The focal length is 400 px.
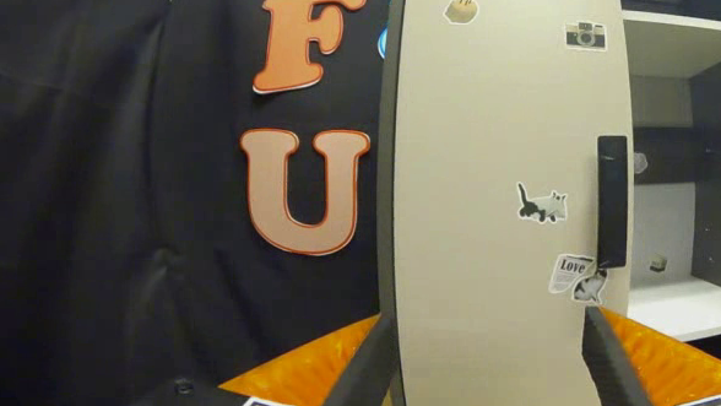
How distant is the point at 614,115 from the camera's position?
33.2 centimetres

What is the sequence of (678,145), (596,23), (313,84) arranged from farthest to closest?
(313,84) → (678,145) → (596,23)

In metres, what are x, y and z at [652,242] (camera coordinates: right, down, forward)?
(0.508, 0.104, 0.559)

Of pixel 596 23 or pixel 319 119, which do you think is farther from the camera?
pixel 319 119

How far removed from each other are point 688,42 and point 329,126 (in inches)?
29.34

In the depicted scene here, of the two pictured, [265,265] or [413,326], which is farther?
[265,265]

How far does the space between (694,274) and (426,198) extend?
584 mm

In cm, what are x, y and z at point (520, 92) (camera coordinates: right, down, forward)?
(16.2, -12.8, 36.2)

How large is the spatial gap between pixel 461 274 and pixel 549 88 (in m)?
0.241

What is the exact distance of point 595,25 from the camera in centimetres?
32.8

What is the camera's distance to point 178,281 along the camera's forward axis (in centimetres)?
96.3

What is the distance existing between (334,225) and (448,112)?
1.847 feet

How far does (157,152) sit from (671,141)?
3.772 ft

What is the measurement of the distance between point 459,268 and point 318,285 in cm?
60.7

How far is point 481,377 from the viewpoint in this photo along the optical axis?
0.403m

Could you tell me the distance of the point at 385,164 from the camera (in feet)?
1.355

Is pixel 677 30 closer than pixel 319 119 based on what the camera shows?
Yes

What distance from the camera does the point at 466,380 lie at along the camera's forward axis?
0.409 metres

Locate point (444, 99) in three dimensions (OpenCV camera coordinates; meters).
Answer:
(0.085, -0.122, 0.388)

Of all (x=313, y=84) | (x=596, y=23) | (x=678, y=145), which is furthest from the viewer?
(x=313, y=84)

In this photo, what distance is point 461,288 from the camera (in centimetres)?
39.9

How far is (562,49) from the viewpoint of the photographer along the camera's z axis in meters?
0.344

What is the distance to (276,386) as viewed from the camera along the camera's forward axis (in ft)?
0.352
